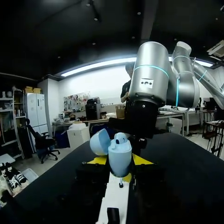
Operator: Would you say the spot at x=66, y=144 or the spot at x=64, y=165 is farther from the camera?
A) the spot at x=66, y=144
B) the spot at x=64, y=165
Robot: A) the spot at x=66, y=144
Operator: How far does the camera sit from the spot at x=103, y=51?
A) 1.8 m
B) 2.8 m
C) 0.7 m
D) 1.2 m
Robot: B) 2.8 m
Operator: Estimate the real-world distance between the spot at x=122, y=116 and the spot at x=113, y=60.
A) 1.7 m
B) 0.9 m
Robot: A) 1.7 m
Operator: I'd like the distance from the camera to the spot at x=122, y=116.
A) 5.3 m
B) 2.5 m
Robot: B) 2.5 m
Operator: Which of the spot at x=113, y=60 and the spot at x=121, y=201 is at the greater distance from the camera?
A) the spot at x=113, y=60
B) the spot at x=121, y=201
Robot: A) the spot at x=113, y=60
Operator: How far off is the spot at x=38, y=111 from whoever took this picture?
A) 2.7 m
B) 1.6 m
C) 0.9 m
D) 0.5 m
Robot: A) 2.7 m
